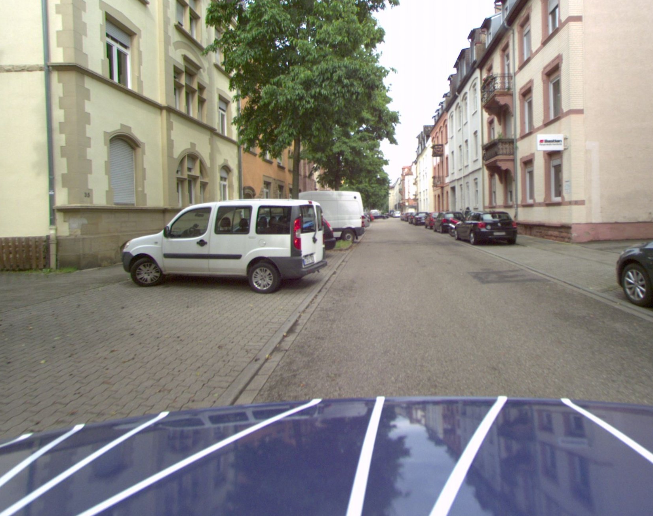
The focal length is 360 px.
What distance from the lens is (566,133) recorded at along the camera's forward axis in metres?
11.8

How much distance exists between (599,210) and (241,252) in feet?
40.8

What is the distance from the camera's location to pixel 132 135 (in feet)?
40.4

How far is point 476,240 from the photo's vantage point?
13.5m

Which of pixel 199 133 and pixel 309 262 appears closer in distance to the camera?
pixel 309 262

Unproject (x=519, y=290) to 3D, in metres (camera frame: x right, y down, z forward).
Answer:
(3.83, 0.64, 6.70)

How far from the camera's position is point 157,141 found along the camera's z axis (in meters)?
13.5

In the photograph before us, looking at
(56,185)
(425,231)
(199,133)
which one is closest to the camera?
(56,185)

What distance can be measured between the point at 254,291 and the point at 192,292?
171cm

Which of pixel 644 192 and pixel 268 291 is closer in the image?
pixel 268 291

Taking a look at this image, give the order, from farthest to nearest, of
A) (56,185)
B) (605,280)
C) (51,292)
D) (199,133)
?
(199,133)
(56,185)
(51,292)
(605,280)

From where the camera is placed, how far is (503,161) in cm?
1697

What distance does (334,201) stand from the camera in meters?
17.6

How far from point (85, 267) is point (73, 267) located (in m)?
0.25

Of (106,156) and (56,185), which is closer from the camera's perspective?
(56,185)

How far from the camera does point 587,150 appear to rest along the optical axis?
1143 cm

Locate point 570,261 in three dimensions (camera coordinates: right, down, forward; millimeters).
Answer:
(7033, 125, 9462)

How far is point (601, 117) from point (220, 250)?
13403mm

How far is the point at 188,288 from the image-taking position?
8.52 metres

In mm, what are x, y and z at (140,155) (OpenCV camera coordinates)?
(-5980, -3462, 12699)

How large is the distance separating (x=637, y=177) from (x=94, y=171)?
17599 millimetres

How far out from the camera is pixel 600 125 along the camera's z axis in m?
11.2

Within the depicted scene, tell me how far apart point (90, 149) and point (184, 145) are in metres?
4.42
